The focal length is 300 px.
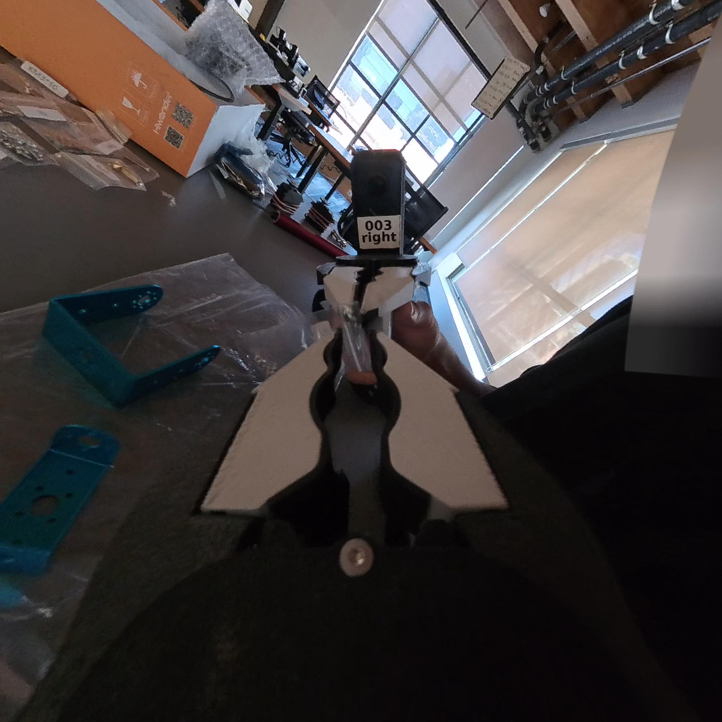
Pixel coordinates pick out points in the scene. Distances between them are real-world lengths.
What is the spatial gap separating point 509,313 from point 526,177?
119.91 inches

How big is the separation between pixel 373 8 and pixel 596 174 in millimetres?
3870

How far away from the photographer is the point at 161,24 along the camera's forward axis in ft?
1.52

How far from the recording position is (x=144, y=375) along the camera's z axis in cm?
15.1

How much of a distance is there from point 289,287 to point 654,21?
3909mm

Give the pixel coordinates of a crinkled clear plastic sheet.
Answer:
[219,297]

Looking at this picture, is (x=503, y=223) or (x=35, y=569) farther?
(x=503, y=223)

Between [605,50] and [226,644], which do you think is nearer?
[226,644]

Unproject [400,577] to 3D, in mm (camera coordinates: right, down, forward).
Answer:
(6, 35, 49)

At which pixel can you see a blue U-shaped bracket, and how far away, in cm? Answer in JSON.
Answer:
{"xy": [97, 351], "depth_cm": 14.5}

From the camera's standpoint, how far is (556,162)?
13.882 feet

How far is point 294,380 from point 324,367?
12 millimetres

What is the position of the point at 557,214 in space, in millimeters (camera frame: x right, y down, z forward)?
(2200, -1637, 3386)

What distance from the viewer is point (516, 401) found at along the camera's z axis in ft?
0.99

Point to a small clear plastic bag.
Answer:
(353, 351)

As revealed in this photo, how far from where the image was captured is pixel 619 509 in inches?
7.18

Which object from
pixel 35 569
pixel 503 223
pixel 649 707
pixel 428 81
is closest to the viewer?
pixel 649 707

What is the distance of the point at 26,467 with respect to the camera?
0.12 metres

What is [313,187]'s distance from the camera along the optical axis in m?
4.12

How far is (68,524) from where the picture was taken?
4.63 inches

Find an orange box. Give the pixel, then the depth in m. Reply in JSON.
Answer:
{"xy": [117, 86], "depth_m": 0.297}

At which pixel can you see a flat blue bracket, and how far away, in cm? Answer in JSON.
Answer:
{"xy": [47, 504], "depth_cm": 11.9}
